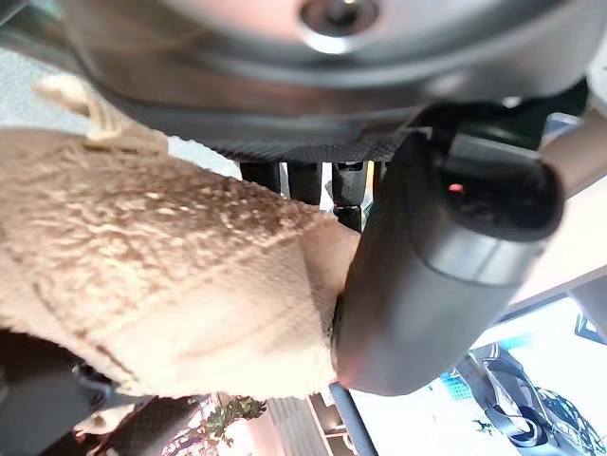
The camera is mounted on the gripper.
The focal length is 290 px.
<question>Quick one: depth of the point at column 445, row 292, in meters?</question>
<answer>0.055 m.</answer>
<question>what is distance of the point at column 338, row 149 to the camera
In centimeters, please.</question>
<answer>7.6 cm.</answer>
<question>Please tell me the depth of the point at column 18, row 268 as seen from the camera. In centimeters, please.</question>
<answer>7.3 cm.</answer>
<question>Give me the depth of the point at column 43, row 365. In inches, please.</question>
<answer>3.3 in.</answer>
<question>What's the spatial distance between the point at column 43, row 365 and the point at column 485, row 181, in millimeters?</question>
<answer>123 mm.</answer>
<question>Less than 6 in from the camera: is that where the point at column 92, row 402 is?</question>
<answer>Yes.</answer>
